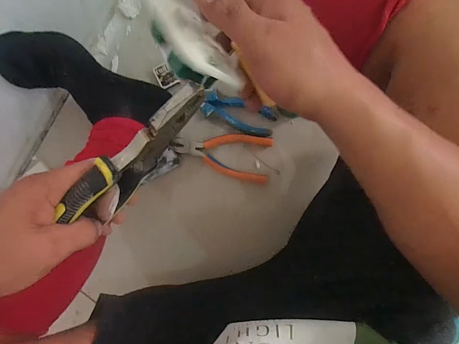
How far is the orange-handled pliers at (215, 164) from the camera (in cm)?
47.0
